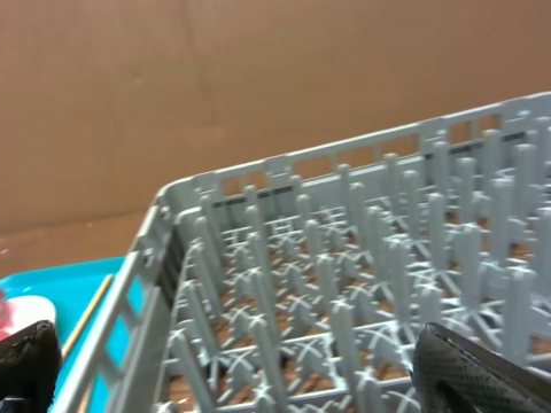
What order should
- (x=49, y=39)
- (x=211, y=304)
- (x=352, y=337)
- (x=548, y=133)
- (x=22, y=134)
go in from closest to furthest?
(x=352, y=337) → (x=211, y=304) → (x=548, y=133) → (x=49, y=39) → (x=22, y=134)

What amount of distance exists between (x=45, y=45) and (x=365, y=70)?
1.605 feet

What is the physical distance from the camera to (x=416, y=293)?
33.2 cm

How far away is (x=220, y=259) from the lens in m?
0.45

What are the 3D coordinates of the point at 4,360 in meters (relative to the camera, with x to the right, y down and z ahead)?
(-0.054, 0.031, 0.068)

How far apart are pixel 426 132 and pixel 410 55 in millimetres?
143

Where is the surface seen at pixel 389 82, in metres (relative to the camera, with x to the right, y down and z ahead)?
(0.162, -0.179, 0.554)

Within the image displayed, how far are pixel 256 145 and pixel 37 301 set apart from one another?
384 millimetres

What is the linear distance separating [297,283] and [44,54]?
528mm

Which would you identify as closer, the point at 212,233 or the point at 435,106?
the point at 212,233

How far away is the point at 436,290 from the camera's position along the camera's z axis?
0.23m

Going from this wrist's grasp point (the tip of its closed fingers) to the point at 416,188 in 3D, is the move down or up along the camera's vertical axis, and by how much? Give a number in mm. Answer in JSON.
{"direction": "up", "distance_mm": 54}

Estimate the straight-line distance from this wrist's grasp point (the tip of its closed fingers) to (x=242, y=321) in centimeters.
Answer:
25.0

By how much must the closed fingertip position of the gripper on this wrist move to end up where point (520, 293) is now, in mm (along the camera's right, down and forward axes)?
(154, 17, 141)

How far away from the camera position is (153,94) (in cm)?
57.1

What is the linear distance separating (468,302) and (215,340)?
0.669 ft

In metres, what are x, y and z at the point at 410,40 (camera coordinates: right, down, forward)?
(0.183, -0.227, 0.528)

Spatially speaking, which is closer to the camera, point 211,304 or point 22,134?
point 211,304

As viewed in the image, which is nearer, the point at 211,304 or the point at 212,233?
the point at 211,304

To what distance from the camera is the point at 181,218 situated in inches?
18.44

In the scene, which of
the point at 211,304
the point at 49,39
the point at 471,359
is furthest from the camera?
the point at 49,39

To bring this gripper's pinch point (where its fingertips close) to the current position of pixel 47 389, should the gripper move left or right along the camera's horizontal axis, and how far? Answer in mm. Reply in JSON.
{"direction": "left", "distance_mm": 44}

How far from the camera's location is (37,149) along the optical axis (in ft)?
2.05

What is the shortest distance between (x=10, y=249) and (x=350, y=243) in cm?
61.7

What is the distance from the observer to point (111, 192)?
2.150 feet

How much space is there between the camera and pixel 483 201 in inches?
16.10

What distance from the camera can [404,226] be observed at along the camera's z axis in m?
0.43
